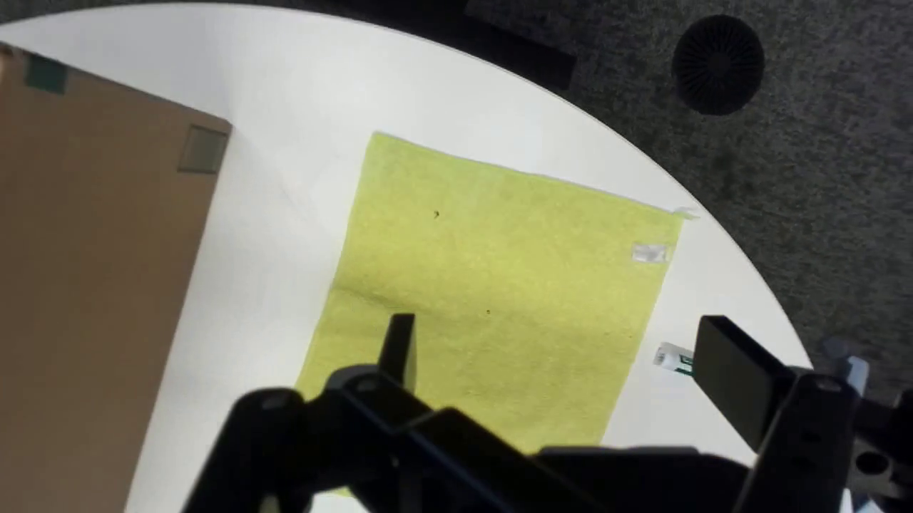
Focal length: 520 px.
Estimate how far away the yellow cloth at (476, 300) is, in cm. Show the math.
Actual span ≈ 31.2 cm
Endpoints: (339, 264), (639, 343)
Apparent span = √((639 - 339)² + (343 - 264)²) = 310 px
Depth = focal length × actual span / apparent span = 520 × 31.2 / 310 = 52.3 cm
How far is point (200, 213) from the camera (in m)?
0.465
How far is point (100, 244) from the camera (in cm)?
33.6
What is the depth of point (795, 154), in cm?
128.8
